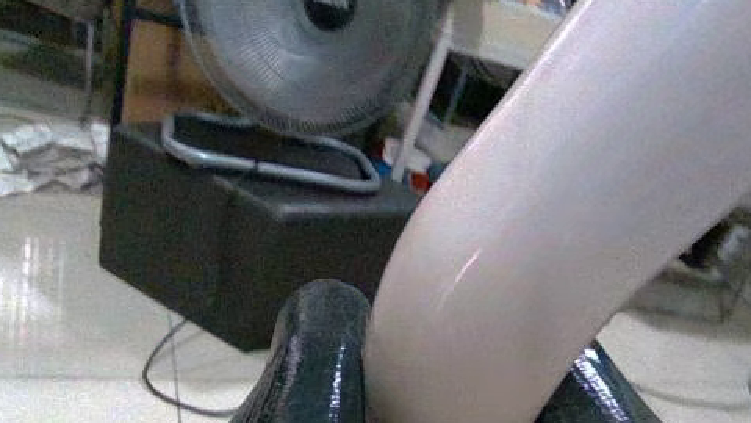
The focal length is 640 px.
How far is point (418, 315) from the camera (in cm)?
6.2
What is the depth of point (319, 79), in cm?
100.9
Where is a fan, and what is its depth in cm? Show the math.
Position in the image: (305, 18)
Endpoints: (185, 32), (424, 53)
Apparent size = √((424 - 185)² + (53 - 32)²) = 240 px
Actual size ≈ 39.2 cm
Distance from the camera = focal length · actual size / apparent size = 640 · 39.2 / 240 = 104.5 cm
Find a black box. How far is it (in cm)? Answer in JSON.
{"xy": [254, 243], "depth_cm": 100.4}
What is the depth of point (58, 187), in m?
1.36
